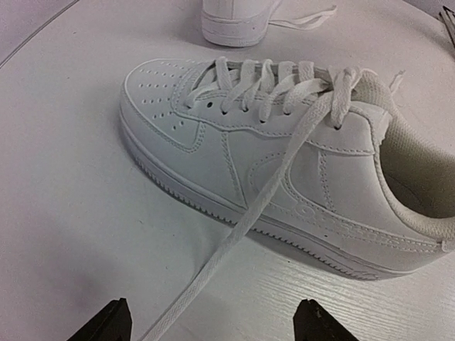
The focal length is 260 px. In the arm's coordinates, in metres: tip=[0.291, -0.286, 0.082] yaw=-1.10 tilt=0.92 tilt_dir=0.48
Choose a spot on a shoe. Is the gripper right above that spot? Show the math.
Shoe: pixel (235, 23)
Going straight down, the gripper lands at: (218, 309)
Offset right in the image ≈ 0.020 m
Offset up in the image ≈ 0.265 m
Image right, in the arm's axes = (cos(yaw), sin(yaw)) = (cos(-1.10), sin(-1.10)) = (0.454, -0.891)
Image up, in the arm's axes = (-sin(yaw), cos(yaw)) = (0.891, 0.454)
Move = offset right × image right + offset up × image up = 0.020 × (0.454, -0.891) + 0.265 × (0.891, 0.454) = (0.245, 0.102) m
New position = tip + move = (0.291, -0.286) + (0.245, 0.102) = (0.536, -0.184) m
Distance to move = √(0.245² + 0.102²) = 0.265 m
Lined up (within 0.02 m)? 0.265 ≥ 0.02, so no
